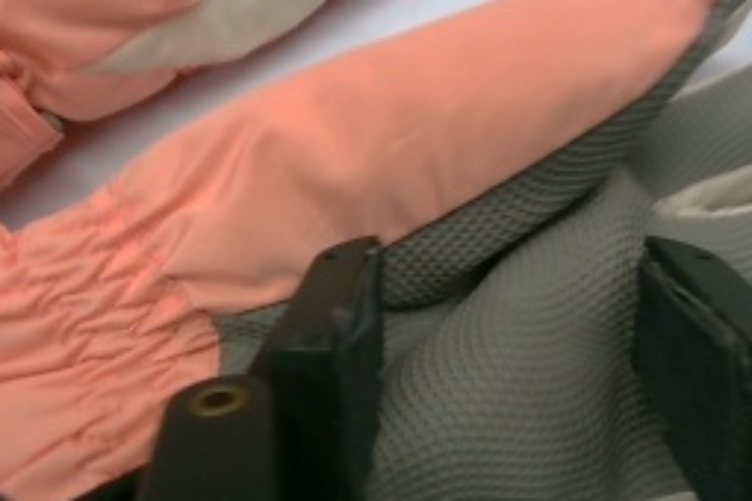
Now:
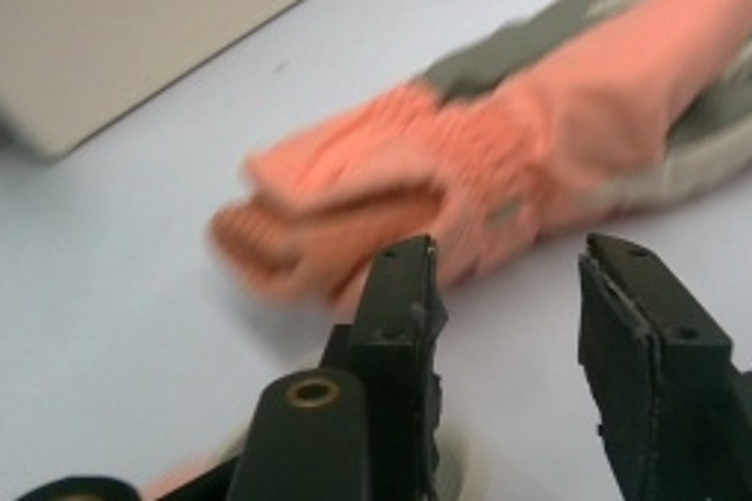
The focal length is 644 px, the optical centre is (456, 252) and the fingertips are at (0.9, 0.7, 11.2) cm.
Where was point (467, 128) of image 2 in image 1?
out of view
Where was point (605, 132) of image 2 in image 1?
out of view
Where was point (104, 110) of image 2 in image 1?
out of view
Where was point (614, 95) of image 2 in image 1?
out of view
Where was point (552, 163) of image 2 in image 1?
[16, 24]
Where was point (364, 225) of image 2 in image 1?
out of view
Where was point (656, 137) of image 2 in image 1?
out of view
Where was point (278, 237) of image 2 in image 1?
out of view
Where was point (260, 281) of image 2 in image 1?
out of view
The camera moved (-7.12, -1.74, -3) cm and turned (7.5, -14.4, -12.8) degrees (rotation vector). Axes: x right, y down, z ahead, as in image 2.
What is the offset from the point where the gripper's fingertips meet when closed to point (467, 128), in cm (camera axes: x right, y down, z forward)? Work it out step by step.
In image 1: out of view, so can't triangulate
Depth: about 18.4 cm
Right of the camera = (x - centre x) * depth / focal length = (467 - 456) * 18.4 / 644 = 0.3 cm
Down from the camera = (y - centre y) * depth / focal length = (128 - 252) * 18.4 / 644 = -3.5 cm
From the fingertips = (right, down, depth) - fingertips = (0.3, -3.5, 18.4) - (0.9, 0.7, 11.2) = (-0.6, -4.2, 7.2) cm
If I closed now, would that point be between the fingertips? no
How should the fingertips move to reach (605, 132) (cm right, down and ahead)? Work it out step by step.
In image 1: out of view, so can't triangulate
Depth: about 18.3 cm
Right of the camera = (x - centre x) * depth / focal length = (605 - 456) * 18.3 / 644 = 4.2 cm
Down from the camera = (y - centre y) * depth / focal length = (132 - 252) * 18.3 / 644 = -3.4 cm
From the fingertips = (right, down, depth) - fingertips = (4.2, -3.4, 18.3) - (0.9, 0.7, 11.2) = (3.3, -4.1, 7.1) cm
If I closed now, would that point be between the fingertips? no
